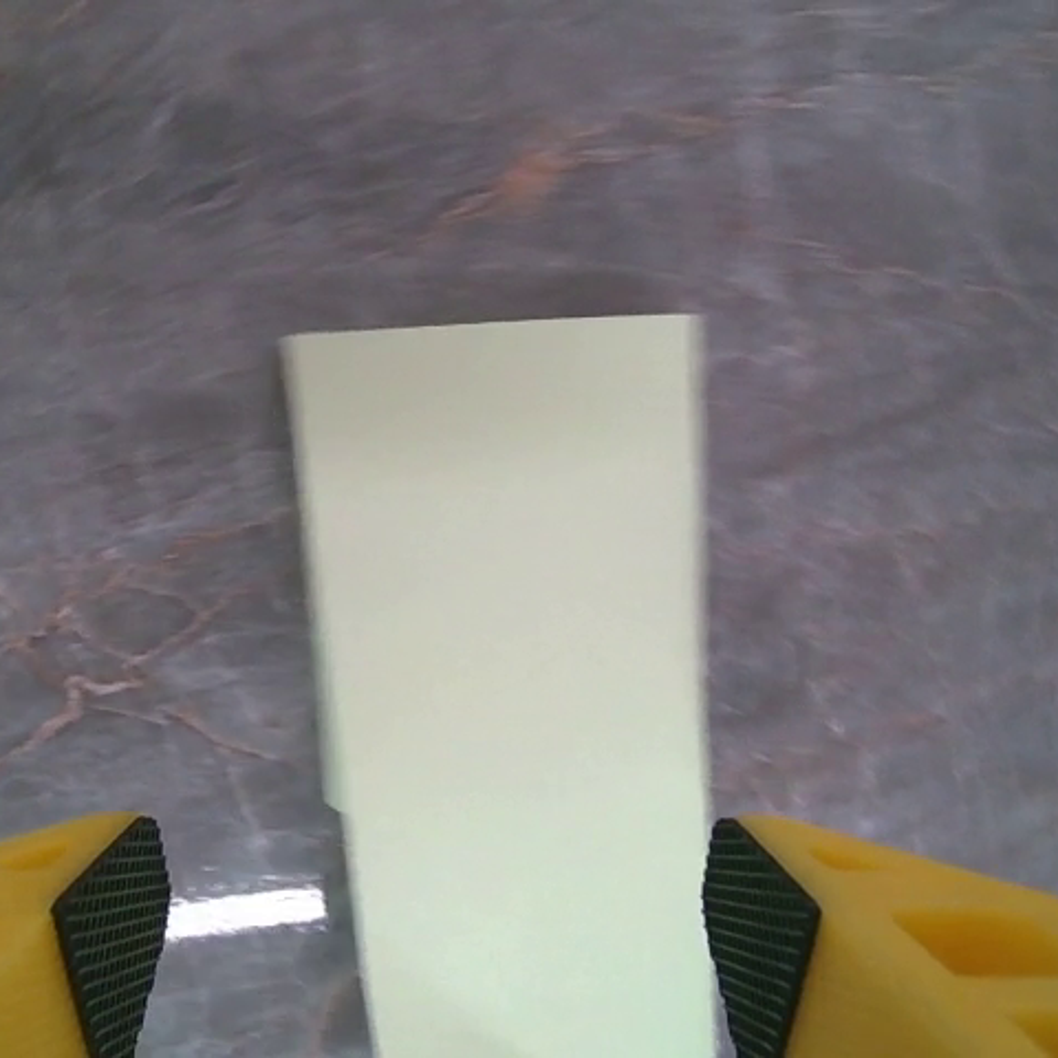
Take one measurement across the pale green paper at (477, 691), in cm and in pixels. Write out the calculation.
Physical size ≈ 9.1 cm
Endpoints: (323, 695), (700, 686)
Apparent size = √((700 − 323)² + (695 − 686)²) = 377 px
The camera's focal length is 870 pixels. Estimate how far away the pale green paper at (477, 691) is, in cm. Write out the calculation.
Depth = focal length × physical size ÷ apparent size = 870 × 9.1 ÷ 377 = 21.0 cm
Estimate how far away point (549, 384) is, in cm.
19.3
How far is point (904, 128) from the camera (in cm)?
22.8
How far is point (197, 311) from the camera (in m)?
0.18
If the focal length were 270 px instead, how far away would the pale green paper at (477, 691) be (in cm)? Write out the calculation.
Depth = focal length × physical size ÷ apparent size = 270 × 9.1 ÷ 377 = 6.5 cm
